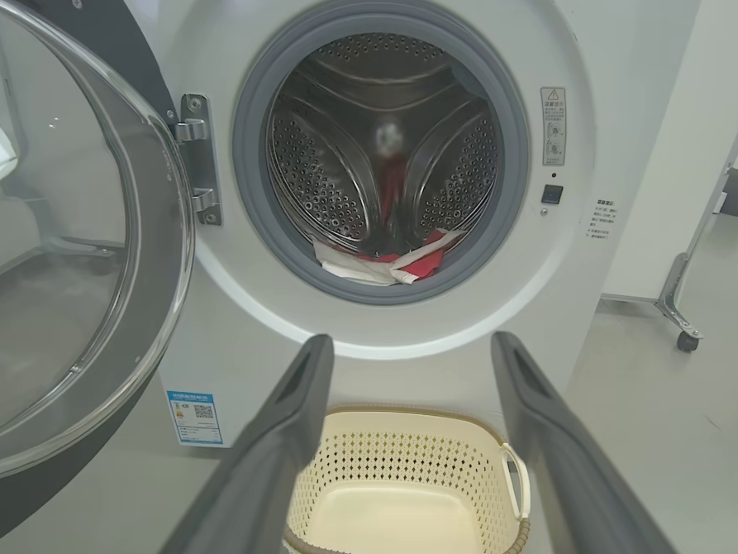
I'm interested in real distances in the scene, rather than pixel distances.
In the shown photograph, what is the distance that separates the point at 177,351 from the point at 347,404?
242 mm

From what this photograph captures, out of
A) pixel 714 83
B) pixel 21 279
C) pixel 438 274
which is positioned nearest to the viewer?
pixel 21 279

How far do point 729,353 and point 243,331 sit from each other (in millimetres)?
1317

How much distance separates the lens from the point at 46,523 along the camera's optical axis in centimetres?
54.2

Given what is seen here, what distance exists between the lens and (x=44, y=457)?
0.23m

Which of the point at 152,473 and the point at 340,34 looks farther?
the point at 152,473

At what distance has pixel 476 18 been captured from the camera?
39.1 centimetres

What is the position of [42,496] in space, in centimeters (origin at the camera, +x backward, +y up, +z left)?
(-31.7, -17.1, 25.5)

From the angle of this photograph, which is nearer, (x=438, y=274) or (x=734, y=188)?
(x=438, y=274)

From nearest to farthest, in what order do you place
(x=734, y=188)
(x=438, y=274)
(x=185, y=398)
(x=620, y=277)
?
(x=438, y=274) < (x=185, y=398) < (x=620, y=277) < (x=734, y=188)

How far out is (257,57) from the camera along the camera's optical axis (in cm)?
43.2

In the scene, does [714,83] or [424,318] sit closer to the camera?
[424,318]

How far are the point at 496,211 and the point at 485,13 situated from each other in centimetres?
19.7

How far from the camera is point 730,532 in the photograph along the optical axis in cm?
55.2

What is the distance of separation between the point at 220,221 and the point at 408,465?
17.33 inches

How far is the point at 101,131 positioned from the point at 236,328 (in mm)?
287

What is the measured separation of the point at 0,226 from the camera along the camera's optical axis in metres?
0.27

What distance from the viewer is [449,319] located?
53.4cm

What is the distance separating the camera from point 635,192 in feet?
1.42

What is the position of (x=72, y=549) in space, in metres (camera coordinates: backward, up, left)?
(-0.511, -0.349, 0.381)

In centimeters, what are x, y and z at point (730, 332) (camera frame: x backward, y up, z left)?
(-115.4, -17.5, -115.3)

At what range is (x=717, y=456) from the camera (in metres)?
0.70

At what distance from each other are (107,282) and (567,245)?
468 millimetres
